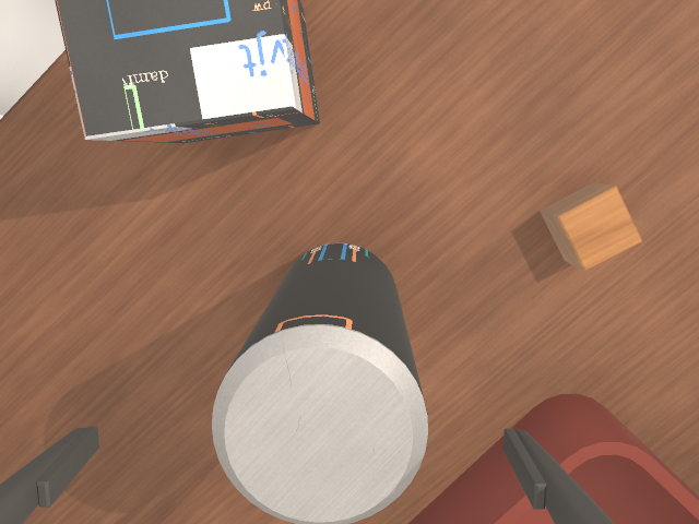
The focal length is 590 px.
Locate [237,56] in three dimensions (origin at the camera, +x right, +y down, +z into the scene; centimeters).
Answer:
(-3.0, -5.6, 16.1)

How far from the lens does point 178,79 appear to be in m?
0.16

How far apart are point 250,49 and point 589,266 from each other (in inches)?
6.29

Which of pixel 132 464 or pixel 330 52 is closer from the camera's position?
pixel 330 52

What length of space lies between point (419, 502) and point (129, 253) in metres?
0.18

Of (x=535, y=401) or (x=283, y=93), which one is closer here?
(x=283, y=93)

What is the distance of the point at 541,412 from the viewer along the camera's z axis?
273mm

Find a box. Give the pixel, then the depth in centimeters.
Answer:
(188, 68), 16.2 centimeters

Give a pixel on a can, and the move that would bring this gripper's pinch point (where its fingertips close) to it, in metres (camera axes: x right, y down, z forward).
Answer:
[324,395], offset (0.005, -0.008, 0.006)

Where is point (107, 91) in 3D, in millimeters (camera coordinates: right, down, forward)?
(-67, -47, 164)

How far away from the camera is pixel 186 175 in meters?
0.26

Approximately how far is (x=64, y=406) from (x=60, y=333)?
37mm

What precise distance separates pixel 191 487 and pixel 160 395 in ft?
0.16

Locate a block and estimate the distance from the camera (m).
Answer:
(591, 225), 0.238 m

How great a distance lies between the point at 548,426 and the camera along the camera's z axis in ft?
0.85

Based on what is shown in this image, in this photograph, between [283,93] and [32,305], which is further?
[32,305]

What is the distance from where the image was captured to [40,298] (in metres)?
0.28

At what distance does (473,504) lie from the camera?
261mm

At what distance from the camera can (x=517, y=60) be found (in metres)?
0.25

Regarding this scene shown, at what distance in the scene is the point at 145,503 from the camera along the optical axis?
294 mm
